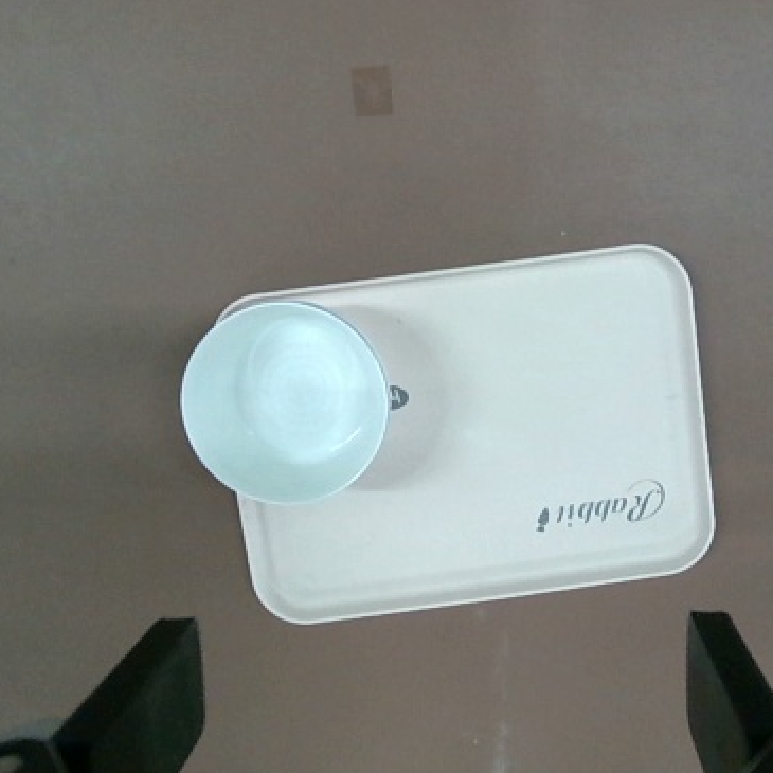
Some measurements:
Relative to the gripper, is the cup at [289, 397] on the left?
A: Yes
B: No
A

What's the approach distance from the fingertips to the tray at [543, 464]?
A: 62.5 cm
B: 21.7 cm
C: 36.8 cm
C

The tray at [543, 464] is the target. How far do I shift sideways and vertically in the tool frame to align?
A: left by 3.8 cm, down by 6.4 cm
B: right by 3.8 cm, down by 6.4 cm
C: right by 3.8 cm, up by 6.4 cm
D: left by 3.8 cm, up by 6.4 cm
B

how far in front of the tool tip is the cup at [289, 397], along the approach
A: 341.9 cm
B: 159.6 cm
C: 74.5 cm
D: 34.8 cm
D

